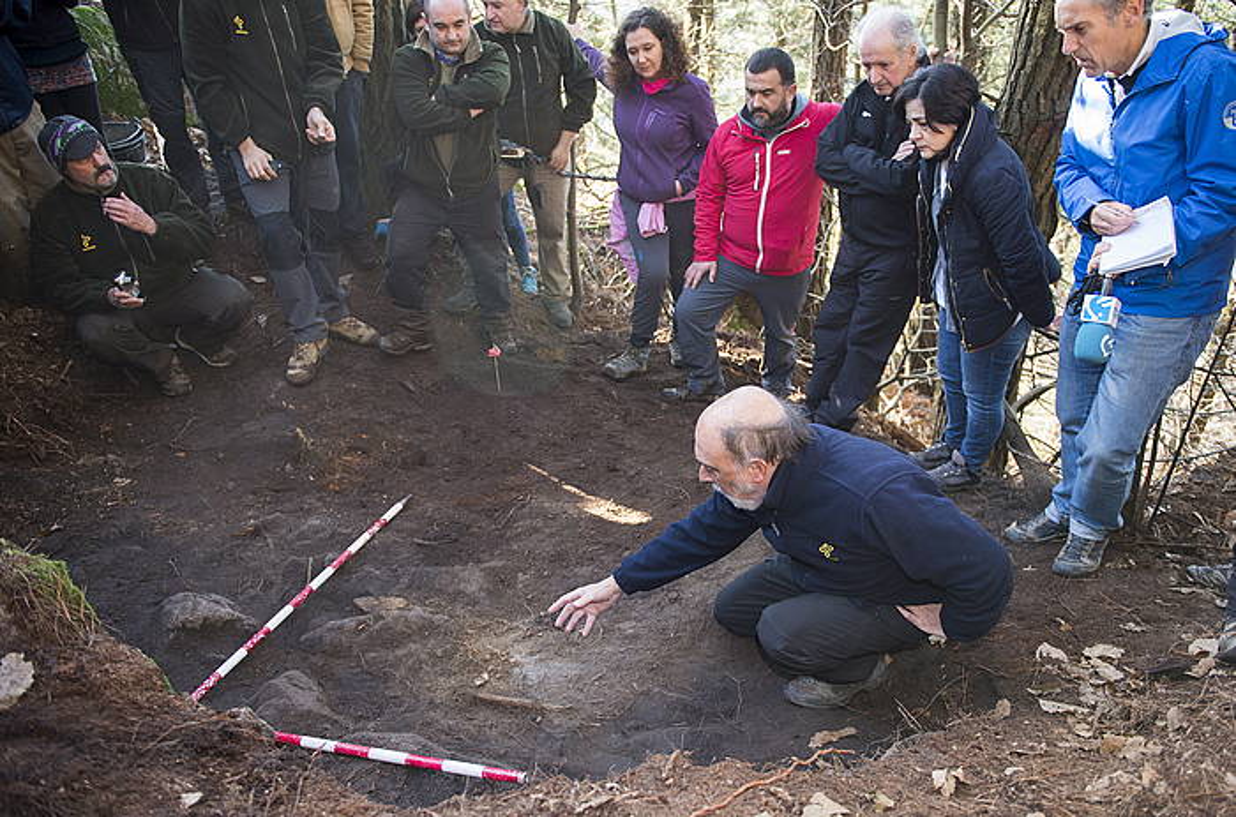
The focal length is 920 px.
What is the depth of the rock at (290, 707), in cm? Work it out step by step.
Edge pixels: (251, 705), (329, 705)
True size ≈ 29.0 cm
Apparent size = 329 − 251 = 78 px
Depth = focal length × true size ÷ apparent size = 920 × 29.0 ÷ 78 = 342.1 cm
